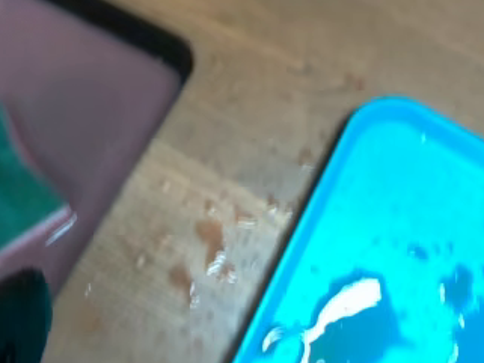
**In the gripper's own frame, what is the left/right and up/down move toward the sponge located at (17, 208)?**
left by 6.3 in / down by 4.0 in

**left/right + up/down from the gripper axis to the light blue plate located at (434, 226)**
right by 4.4 in / down by 6.5 in

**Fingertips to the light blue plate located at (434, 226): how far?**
approximately 12.0 in

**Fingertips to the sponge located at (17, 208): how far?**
approximately 9.9 in

